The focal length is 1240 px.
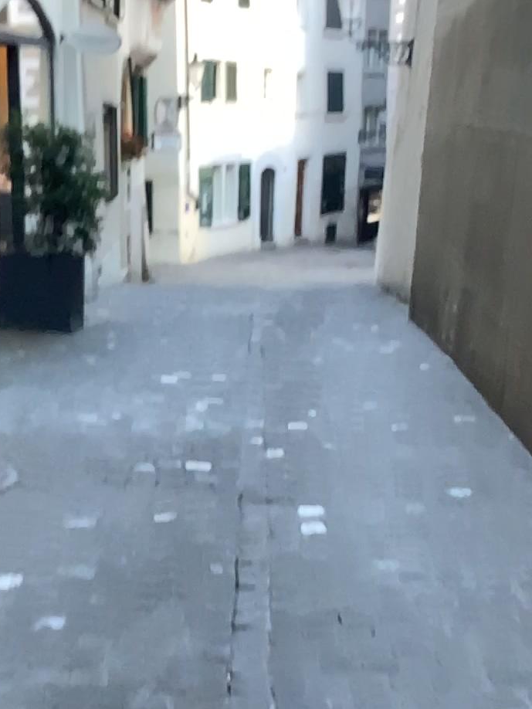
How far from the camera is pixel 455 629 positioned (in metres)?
3.36

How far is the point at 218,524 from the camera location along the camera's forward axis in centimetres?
435

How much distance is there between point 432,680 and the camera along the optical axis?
3017 mm

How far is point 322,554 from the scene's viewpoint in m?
4.05
